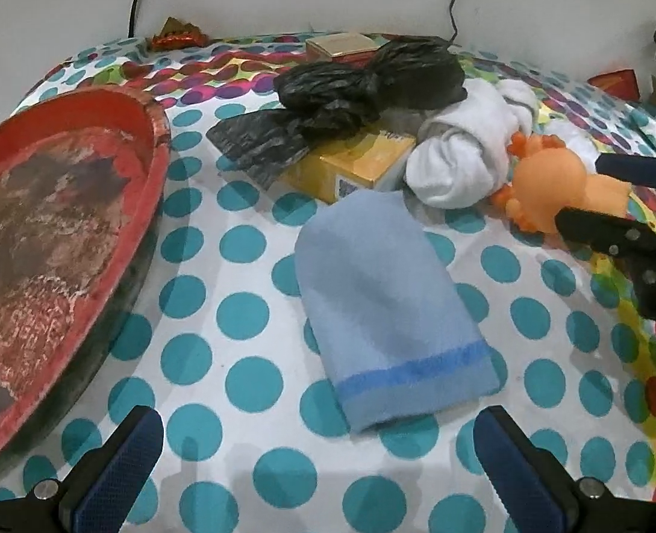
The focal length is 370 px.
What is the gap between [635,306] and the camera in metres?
0.172

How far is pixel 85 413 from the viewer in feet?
0.435

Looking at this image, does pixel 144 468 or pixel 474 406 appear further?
pixel 474 406

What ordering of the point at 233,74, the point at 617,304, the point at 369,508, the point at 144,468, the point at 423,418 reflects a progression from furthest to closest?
1. the point at 233,74
2. the point at 617,304
3. the point at 423,418
4. the point at 369,508
5. the point at 144,468

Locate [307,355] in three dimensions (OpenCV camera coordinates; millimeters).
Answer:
(-9, 38, 154)

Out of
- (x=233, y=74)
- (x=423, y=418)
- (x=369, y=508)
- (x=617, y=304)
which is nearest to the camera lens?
(x=369, y=508)

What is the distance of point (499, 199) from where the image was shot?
0.635 ft

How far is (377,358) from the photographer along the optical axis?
0.129 metres

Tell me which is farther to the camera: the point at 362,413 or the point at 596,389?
the point at 596,389

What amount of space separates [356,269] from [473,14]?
15.18 inches

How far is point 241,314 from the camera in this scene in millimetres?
165

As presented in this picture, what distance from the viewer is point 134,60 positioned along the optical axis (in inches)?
12.54

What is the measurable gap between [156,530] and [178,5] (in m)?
0.482

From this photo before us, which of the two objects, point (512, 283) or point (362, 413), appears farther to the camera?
point (512, 283)

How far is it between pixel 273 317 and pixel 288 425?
0.162ft

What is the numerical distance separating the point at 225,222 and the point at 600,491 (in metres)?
0.198

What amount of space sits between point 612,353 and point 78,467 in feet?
0.767

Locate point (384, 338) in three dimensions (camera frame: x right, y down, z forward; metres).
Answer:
(0.021, 0.026, 0.131)

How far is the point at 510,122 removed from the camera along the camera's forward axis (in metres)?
0.179

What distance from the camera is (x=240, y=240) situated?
18.9 cm

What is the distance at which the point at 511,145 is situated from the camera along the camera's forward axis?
0.595 feet

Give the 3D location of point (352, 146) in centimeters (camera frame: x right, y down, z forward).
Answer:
(1.3, -6.4, 19.0)

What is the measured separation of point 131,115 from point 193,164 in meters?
0.072
